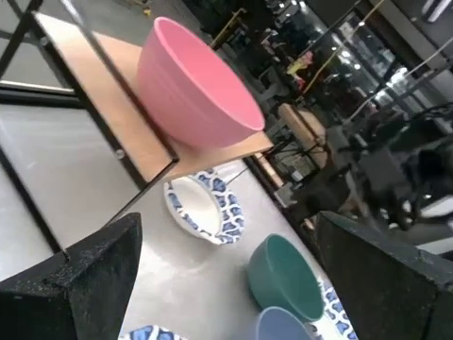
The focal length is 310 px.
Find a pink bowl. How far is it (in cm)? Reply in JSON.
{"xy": [197, 100], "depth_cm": 25.0}
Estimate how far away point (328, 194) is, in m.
0.745
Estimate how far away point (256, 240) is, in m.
0.623
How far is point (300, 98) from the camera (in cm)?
357.9
